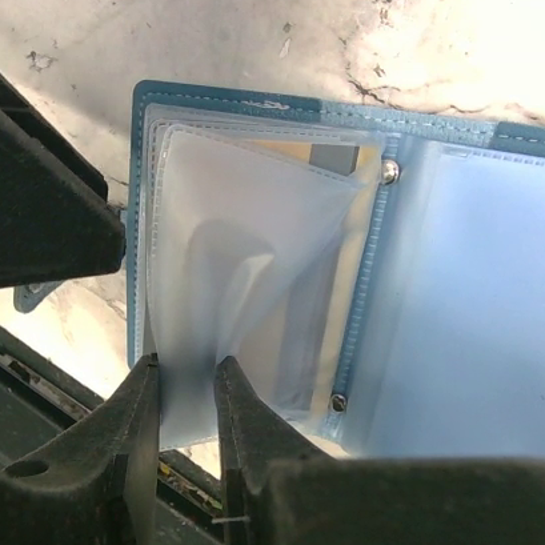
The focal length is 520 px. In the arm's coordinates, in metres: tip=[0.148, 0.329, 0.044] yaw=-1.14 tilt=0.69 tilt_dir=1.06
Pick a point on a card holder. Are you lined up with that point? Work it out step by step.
Card holder: at (484, 284)
Going straight down, the gripper lands at: (194, 369)
Offset right in the picture: about 0.071 m
Offset up in the picture: about 0.028 m
Picture right, in the arm's axes = (cos(yaw), sin(yaw)) = (cos(-1.14), sin(-1.14)) = (0.418, -0.909)
Picture up, in the arm's axes = (-sin(yaw), cos(yaw)) = (0.909, 0.418)
Move = offset right * picture right + offset up * picture up = 0.071 * (0.418, -0.909) + 0.028 * (0.909, 0.418) = (0.055, -0.053) m
New position = tip + move = (0.148, 0.329) + (0.055, -0.053) = (0.203, 0.276) m
Distance to move = sqrt(0.055^2 + (-0.053)^2) = 0.076 m
Lined up (within 0.02 m)? 0.076 >= 0.02, so no
